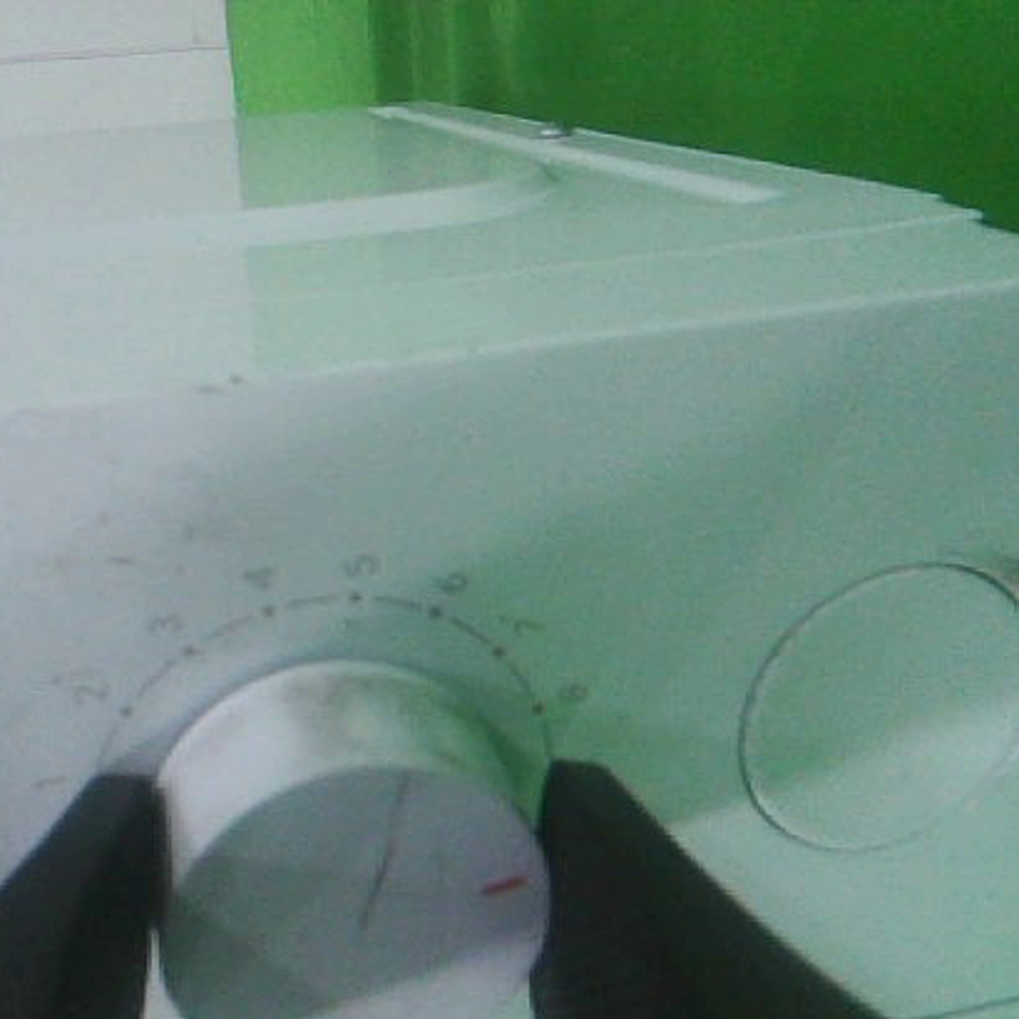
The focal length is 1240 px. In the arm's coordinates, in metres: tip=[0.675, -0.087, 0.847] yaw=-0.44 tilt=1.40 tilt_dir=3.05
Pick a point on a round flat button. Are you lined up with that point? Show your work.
Round flat button: at (888, 704)
Going straight down, the gripper lands at: (330, 872)
Error right in the image ≈ -0.009 m (as if seen from straight overhead; perspective puts the point's pixel right of the landing spot)
Error up in the image ≈ 0.002 m
Image right, in the arm's axes = (cos(yaw), sin(yaw)) = (cos(-0.44), sin(-0.44)) = (0.905, -0.426)
Image up, in the arm's axes = (-sin(yaw), cos(yaw)) = (0.426, 0.905)
Move = error right × image right + error up × image up = -0.009 × (0.905, -0.426) + 0.002 × (0.426, 0.905) = (-0.007, 0.006) m
Target = tip + move = (0.675, -0.087) + (-0.007, 0.006) = (0.668, -0.081) m
Length of the move = √((-0.007)² + 0.006²) = 0.009 m
Lined up (within 0.02 m)? 0.009 < 0.02, so yes
